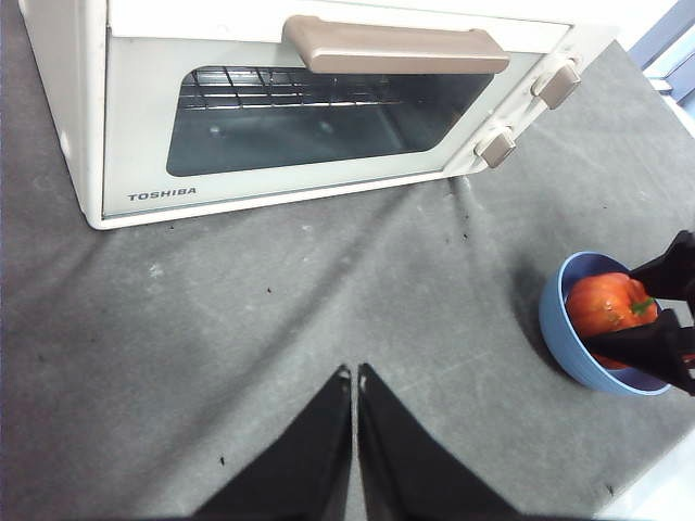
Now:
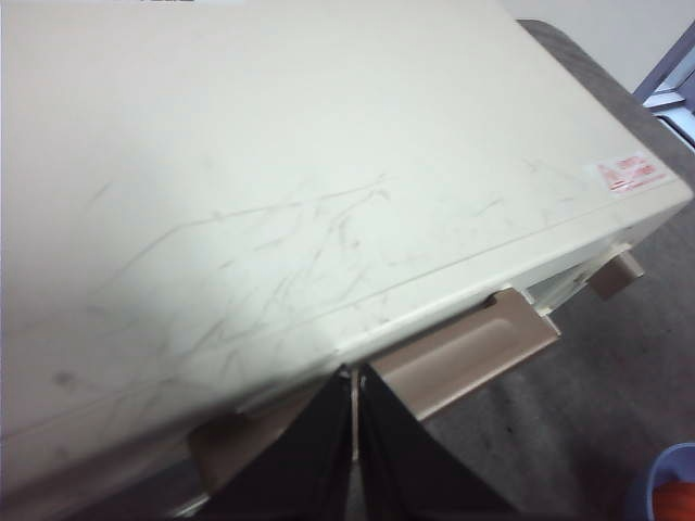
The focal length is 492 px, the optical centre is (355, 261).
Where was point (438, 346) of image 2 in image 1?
[434, 36]
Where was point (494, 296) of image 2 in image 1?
[473, 29]
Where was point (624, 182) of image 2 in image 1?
out of view
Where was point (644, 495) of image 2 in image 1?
[558, 273]
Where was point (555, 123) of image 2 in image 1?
out of view
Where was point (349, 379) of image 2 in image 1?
on the gripper
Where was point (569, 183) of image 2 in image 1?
out of view
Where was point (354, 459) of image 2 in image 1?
on the gripper
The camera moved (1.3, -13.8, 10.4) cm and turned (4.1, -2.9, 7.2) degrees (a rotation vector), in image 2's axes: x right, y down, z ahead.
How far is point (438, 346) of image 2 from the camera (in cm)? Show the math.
Same point in image 1: (434, 36)
Lens distortion: small
With the camera's turn undone = (434, 36) rotated by (-4.1, 2.9, -7.2) degrees = (431, 66)
Parallax in y = 66 - 346 = -280 px
Pixels from centre = 66 - 261 = -195 px
Depth = (focal length * move down - pixels from centre * move ahead) / parallax = (492 * (-13.8) - (-195) * 10.4) / (-280) = (-6789.6 - (-2028)) / (-280) = -4761.6 / (-280) = 17.0 cm
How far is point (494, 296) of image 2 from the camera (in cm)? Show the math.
Same point in image 1: (473, 29)
Lens distortion: small
With the camera's turn undone = (473, 29) rotated by (-4.1, 2.9, -7.2) degrees = (468, 54)
Parallax in y = 54 - 296 = -242 px
Pixels from centre = 54 - 261 = -207 px
Depth = (focal length * move down - pixels from centre * move ahead) / parallax = (492 * (-13.8) - (-207) * 10.4) / (-242) = (-6789.6 - (-2152.8)) / (-242) = -4636.8 / (-242) = 19.2 cm
